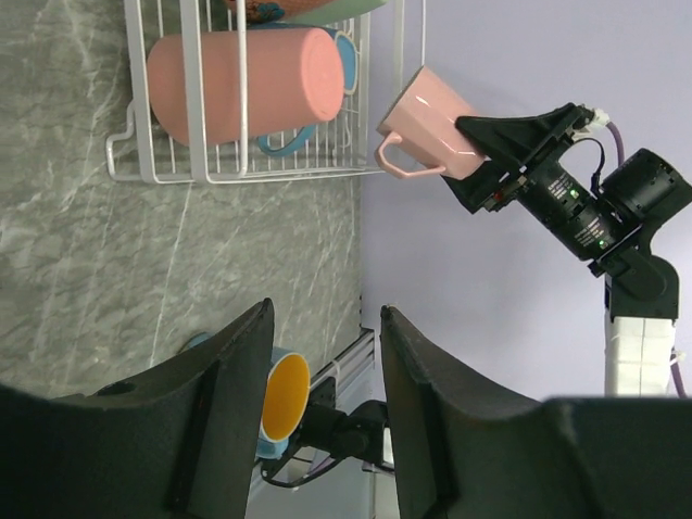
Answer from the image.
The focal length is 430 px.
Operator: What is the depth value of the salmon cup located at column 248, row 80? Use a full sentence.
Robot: The distance from the camera to the salmon cup located at column 248, row 80 is 278mm.
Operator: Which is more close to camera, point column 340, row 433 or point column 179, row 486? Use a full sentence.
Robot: Between point column 340, row 433 and point column 179, row 486, the one that comes first in depth is point column 179, row 486.
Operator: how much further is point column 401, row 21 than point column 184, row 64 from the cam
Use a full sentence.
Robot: With point column 184, row 64 set to zero depth, point column 401, row 21 sits at 363mm.
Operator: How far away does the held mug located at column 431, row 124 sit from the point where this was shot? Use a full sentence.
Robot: The image puts the held mug located at column 431, row 124 at a depth of 432mm.
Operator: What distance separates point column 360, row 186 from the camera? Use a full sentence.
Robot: From the viewpoint of this photo, point column 360, row 186 is 782mm away.
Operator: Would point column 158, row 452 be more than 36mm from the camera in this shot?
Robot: Yes
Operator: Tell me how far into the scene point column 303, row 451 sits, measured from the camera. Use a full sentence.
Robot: In this image, the depth of point column 303, row 451 is roughly 658mm.
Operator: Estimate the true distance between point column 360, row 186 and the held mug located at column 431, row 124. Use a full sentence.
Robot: The vector from point column 360, row 186 to the held mug located at column 431, row 124 has a length of 356mm.
